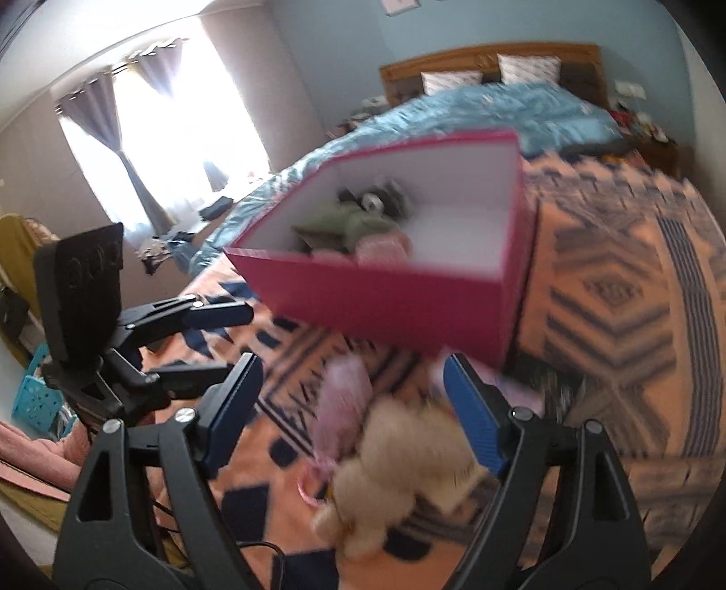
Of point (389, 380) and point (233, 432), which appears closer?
point (233, 432)

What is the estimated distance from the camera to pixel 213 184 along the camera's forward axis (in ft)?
7.331

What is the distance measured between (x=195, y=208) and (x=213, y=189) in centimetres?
24.7

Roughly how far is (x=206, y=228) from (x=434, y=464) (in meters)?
2.346

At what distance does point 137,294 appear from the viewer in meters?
1.662

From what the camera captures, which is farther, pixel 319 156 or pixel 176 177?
pixel 176 177

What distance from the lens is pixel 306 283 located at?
23.7 centimetres

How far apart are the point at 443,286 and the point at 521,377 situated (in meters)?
0.093

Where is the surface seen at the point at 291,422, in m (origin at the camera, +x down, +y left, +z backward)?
(0.126, 0.056, -0.229)

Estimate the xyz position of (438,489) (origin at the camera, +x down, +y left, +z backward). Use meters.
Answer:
(0.123, -0.052, -0.129)

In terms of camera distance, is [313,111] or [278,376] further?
[313,111]

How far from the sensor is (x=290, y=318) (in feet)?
1.101

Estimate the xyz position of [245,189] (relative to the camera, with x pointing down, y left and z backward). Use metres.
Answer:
(-0.879, 0.983, -2.336)

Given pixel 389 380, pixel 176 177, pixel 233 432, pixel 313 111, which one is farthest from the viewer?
pixel 313 111

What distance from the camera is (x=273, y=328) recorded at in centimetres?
33.3

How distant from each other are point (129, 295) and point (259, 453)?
6.970ft

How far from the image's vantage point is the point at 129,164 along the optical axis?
1591mm

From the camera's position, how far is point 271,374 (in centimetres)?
28.0

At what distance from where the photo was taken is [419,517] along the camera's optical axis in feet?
0.439

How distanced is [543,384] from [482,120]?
108.4 centimetres

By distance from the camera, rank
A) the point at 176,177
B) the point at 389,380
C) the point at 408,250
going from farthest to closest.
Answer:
the point at 176,177 > the point at 408,250 > the point at 389,380

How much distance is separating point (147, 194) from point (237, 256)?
2.298 m

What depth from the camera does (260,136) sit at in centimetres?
230.0
